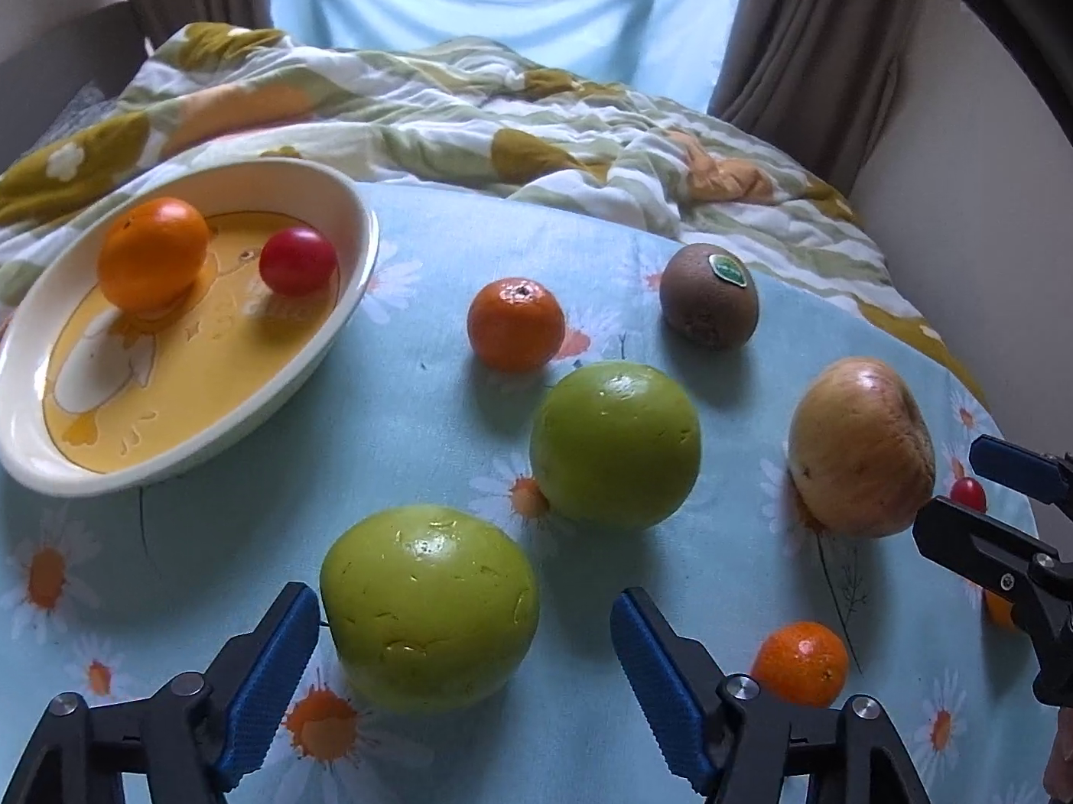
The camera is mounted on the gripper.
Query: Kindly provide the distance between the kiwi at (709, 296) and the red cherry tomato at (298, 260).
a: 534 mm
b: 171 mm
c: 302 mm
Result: b: 171 mm
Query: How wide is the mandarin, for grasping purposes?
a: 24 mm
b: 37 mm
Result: b: 37 mm
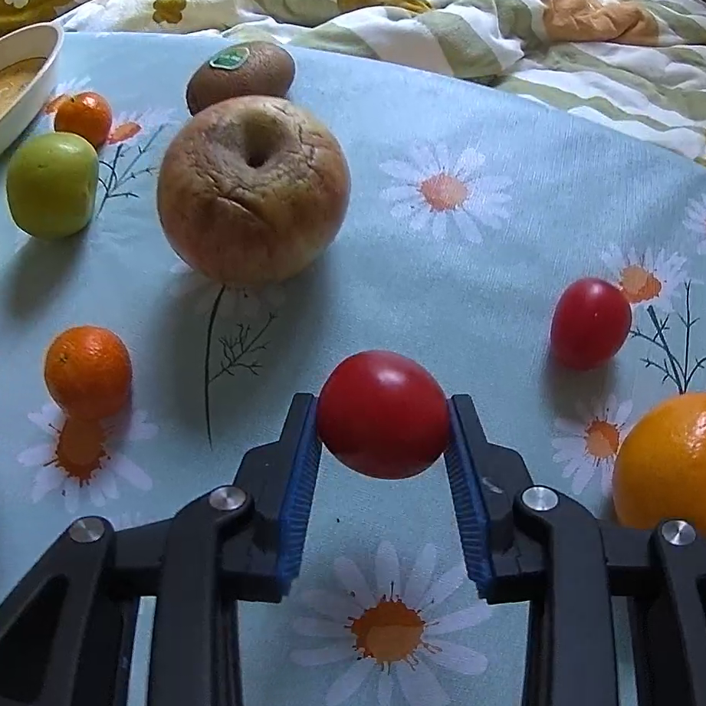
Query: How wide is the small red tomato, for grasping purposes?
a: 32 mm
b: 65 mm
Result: a: 32 mm
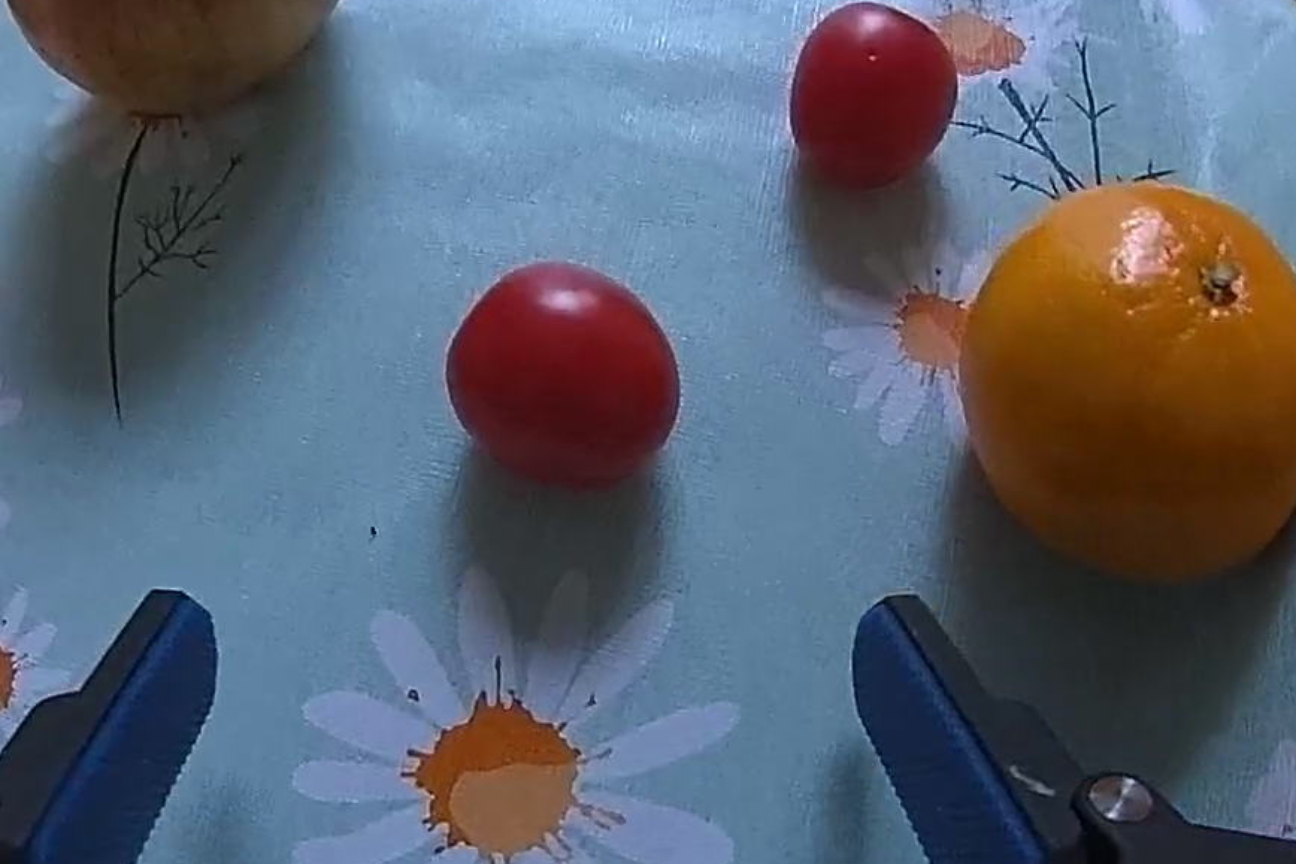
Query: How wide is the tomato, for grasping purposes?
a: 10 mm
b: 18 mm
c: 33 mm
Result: c: 33 mm
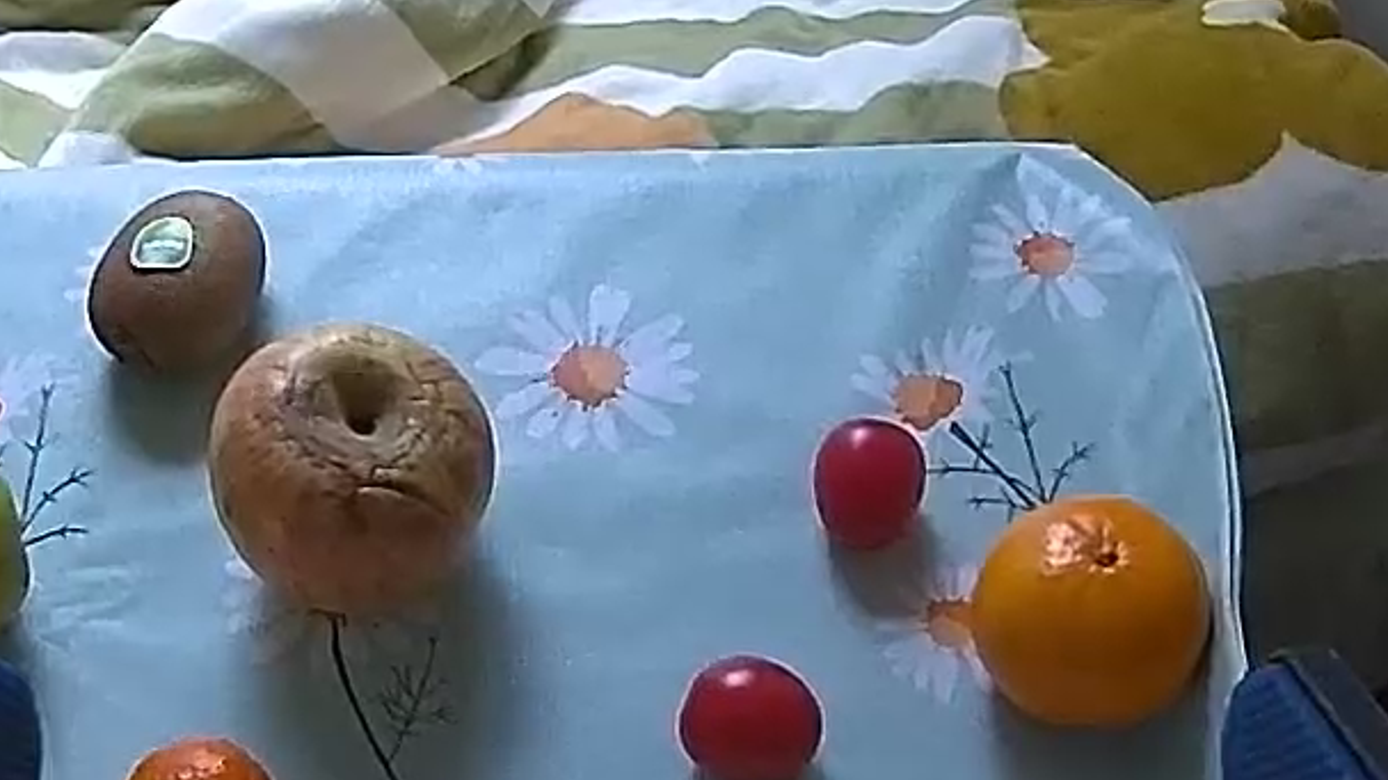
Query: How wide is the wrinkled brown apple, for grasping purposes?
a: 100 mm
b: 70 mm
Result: b: 70 mm
